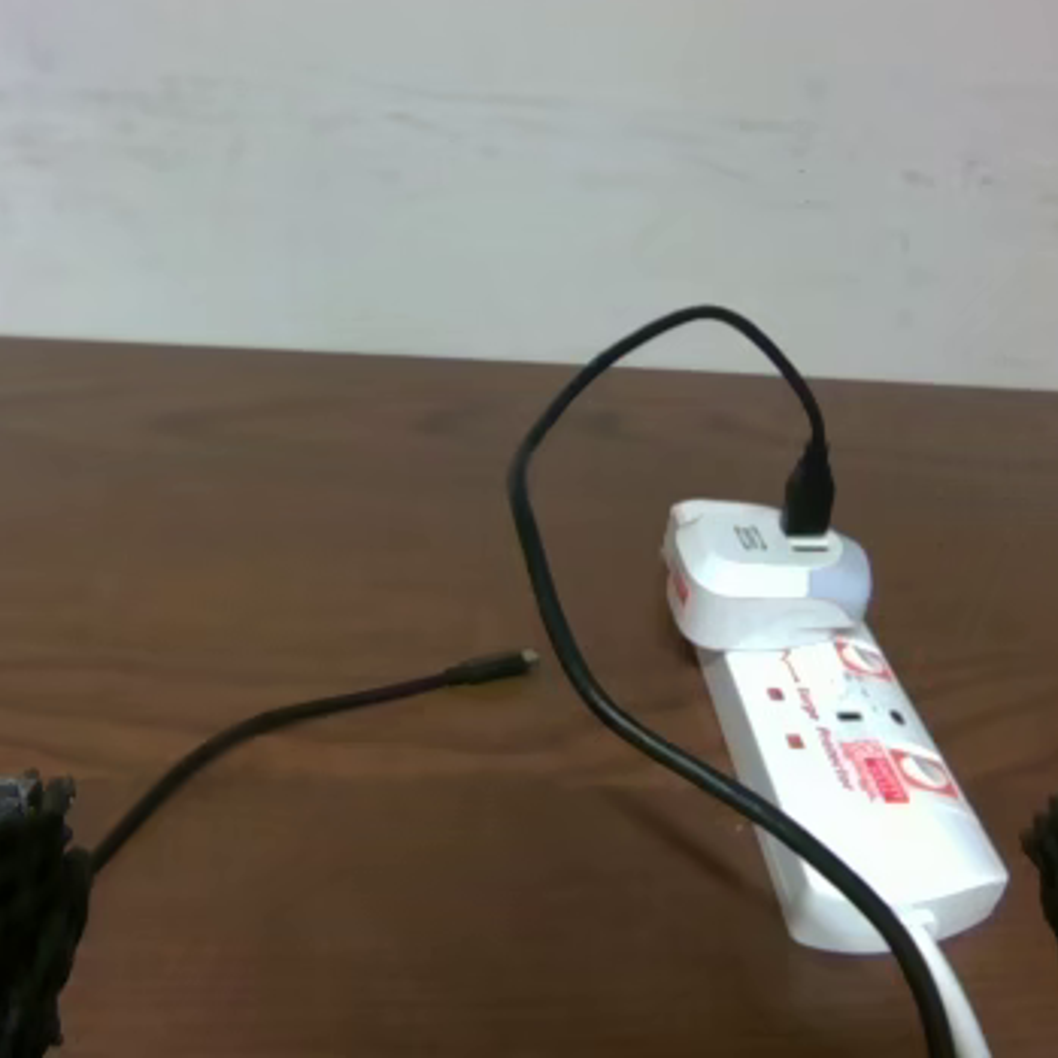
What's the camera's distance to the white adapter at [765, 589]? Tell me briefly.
The estimated depth of the white adapter at [765, 589] from the camera is 34.1 centimetres.
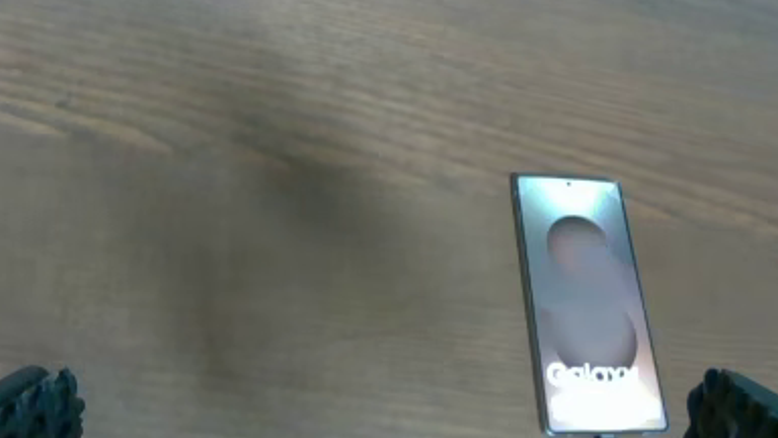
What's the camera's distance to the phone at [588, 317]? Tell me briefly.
The estimated depth of the phone at [588, 317] from the camera is 40.2 centimetres.
